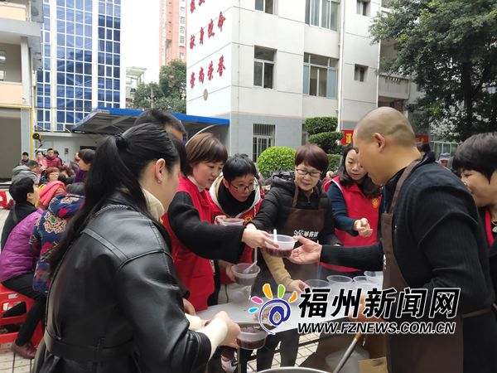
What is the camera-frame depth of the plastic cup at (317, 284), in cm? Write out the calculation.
Opposite edges: (306, 284), (328, 283)
Actual size parallel to the image plane ≈ 12.0 cm
Size in pixels = sqrt((328 - 306)^2 + (284 - 283)^2) = 22 px
Focal length ≈ 370 px
Depth = focal length * actual size / size in pixels = 370 * 12.0 / 22 = 201.8 cm
